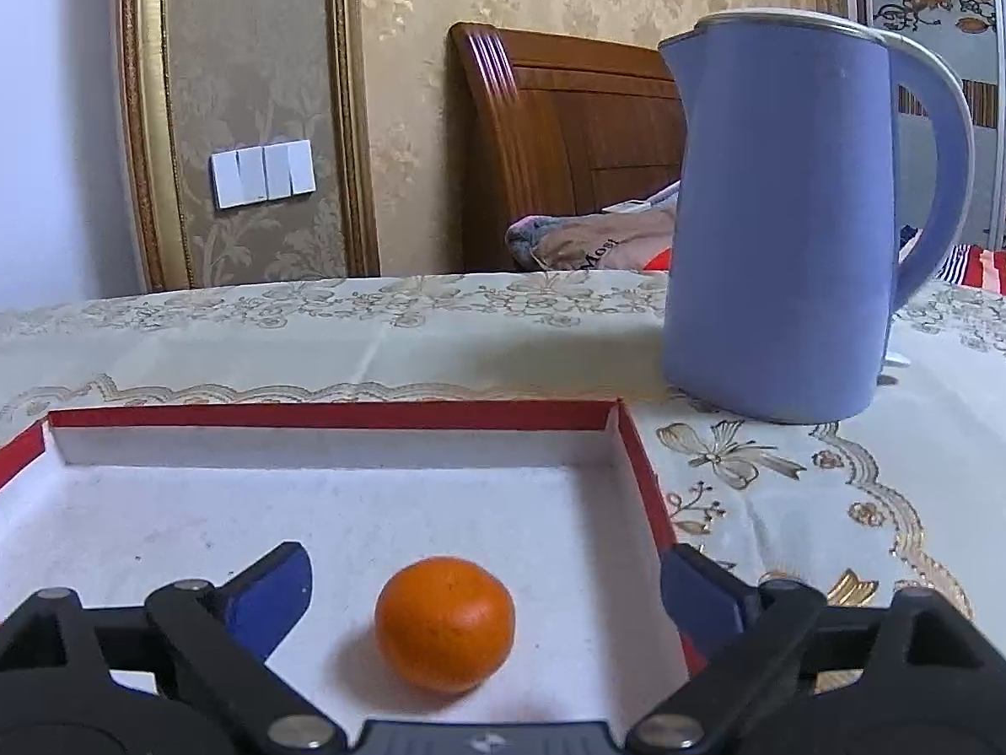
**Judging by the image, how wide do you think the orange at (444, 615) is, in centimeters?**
Probably around 4.3 centimeters.

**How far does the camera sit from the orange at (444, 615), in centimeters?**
Approximately 17.5 centimeters.

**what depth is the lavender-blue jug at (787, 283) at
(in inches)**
Approximately 12.4 inches.

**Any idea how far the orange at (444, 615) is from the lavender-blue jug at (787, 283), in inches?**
Roughly 10.2 inches.

